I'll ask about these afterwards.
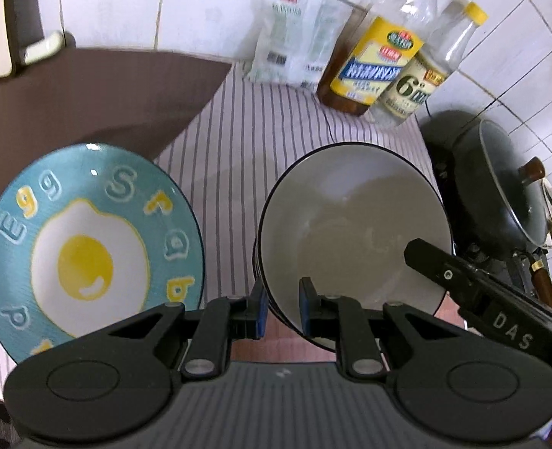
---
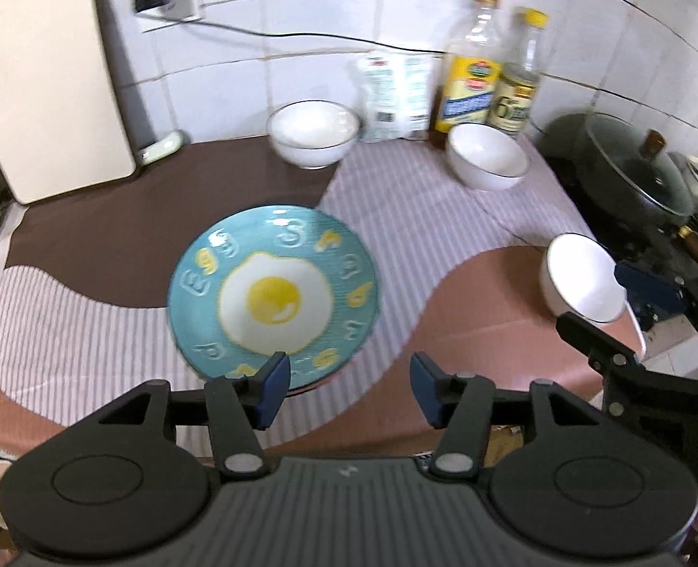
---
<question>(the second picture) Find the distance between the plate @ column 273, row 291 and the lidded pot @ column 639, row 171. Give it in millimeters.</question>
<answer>553mm</answer>
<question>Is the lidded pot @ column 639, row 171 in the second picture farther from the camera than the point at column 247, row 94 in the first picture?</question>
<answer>Yes</answer>
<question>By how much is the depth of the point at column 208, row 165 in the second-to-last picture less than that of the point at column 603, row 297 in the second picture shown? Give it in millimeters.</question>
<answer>73mm</answer>
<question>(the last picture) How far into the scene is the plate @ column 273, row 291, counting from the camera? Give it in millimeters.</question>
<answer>343mm</answer>
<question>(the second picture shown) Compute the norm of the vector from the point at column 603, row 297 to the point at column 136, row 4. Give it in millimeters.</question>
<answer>625mm</answer>
